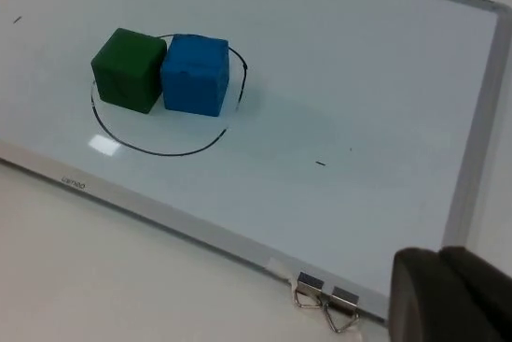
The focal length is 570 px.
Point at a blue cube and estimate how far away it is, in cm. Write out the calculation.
Location: (195, 68)
Endpoints: (189, 112), (200, 37)
Span in pixels = √((200 − 189)² + (112 − 37)²) = 76 px
Actual span ≈ 6.8 cm
Depth = focal length × actual span ÷ span in pixels = 570 × 6.8 ÷ 76 = 51.0 cm
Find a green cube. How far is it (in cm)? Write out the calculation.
Location: (127, 65)
Endpoints: (118, 105), (137, 33)
Span in pixels = √((137 − 118)² + (105 − 33)²) = 74 px
Actual span ≈ 6.7 cm
Depth = focal length × actual span ÷ span in pixels = 570 × 6.7 ÷ 74 = 51.6 cm
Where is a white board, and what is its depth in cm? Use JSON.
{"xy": [367, 68], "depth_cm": 54.7}
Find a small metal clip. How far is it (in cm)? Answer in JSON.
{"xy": [342, 300], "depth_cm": 39.0}
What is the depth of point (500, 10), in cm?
60.3
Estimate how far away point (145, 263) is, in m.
0.421
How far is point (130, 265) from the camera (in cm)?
41.9
